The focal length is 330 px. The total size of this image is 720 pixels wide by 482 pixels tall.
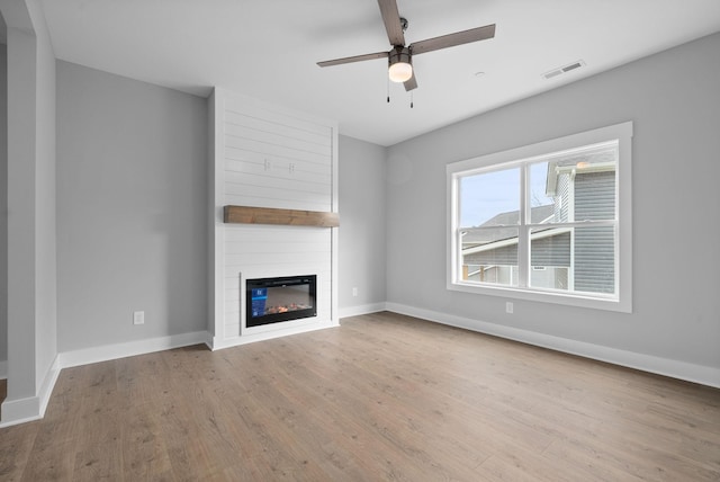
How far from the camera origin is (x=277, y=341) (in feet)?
12.8

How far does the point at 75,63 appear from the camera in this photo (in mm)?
3162

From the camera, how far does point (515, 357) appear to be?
3359 millimetres

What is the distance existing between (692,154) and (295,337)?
4259mm

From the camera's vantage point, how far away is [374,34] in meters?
2.67

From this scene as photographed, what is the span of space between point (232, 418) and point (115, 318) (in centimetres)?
200

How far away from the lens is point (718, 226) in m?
2.64

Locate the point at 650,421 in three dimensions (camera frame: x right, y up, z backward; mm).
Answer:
(1903, -1182, -2164)

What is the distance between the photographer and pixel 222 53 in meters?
2.98

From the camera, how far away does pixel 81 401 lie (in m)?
2.45

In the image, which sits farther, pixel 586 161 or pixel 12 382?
pixel 586 161

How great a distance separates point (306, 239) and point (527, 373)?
288 centimetres

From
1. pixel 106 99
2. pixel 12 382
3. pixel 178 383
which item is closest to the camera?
pixel 12 382

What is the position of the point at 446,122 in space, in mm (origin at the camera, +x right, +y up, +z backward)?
(1199, 1653, -4605)

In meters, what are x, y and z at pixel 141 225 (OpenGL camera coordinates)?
(-2.30, 0.16, -3.47)

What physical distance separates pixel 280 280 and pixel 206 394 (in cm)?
173

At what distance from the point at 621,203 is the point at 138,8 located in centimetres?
438

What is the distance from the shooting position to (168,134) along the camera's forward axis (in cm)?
365

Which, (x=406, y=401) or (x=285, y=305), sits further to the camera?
(x=285, y=305)

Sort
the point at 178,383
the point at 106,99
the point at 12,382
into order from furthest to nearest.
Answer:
the point at 106,99
the point at 178,383
the point at 12,382

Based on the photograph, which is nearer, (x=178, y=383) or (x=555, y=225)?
(x=178, y=383)

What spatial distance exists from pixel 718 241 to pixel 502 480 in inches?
105

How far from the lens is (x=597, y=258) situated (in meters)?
3.38
